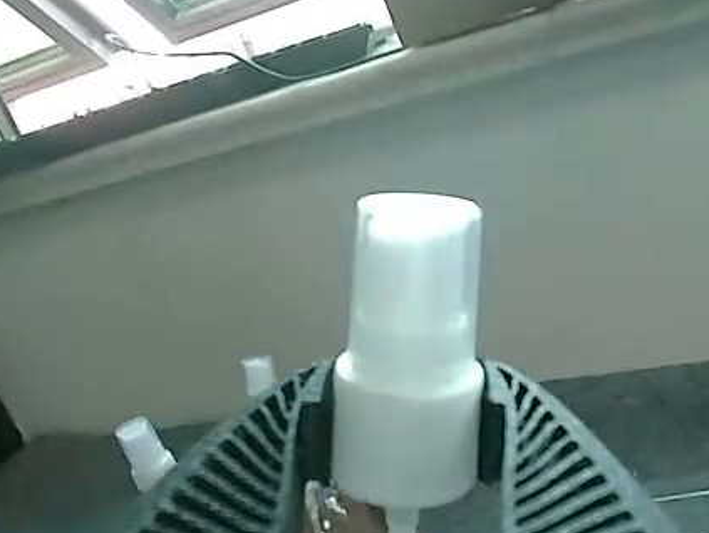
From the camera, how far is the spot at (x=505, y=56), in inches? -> 17.6
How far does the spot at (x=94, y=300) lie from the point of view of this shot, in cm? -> 69.3
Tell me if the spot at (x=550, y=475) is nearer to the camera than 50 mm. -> no
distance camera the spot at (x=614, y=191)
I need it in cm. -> 48.1
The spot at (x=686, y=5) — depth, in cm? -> 39.8
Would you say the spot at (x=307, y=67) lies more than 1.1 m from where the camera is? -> no
